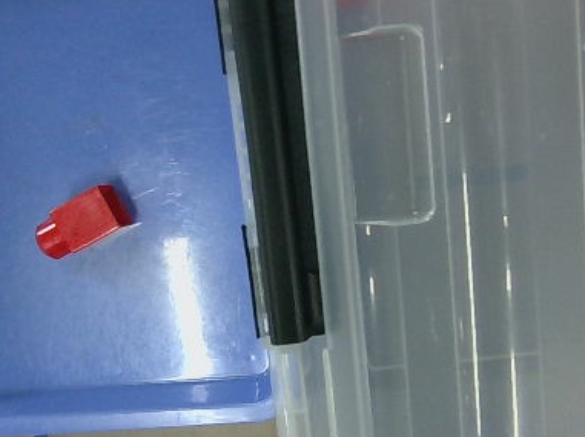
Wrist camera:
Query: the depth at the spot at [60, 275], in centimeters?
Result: ~49.7 centimeters
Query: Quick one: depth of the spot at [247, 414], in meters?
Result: ~0.475 meters
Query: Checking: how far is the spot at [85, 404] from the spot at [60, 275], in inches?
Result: ~3.6 inches
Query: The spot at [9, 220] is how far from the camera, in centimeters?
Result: ~49.6 centimeters
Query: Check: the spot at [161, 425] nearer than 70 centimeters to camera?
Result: Yes
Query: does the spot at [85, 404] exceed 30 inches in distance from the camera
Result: No
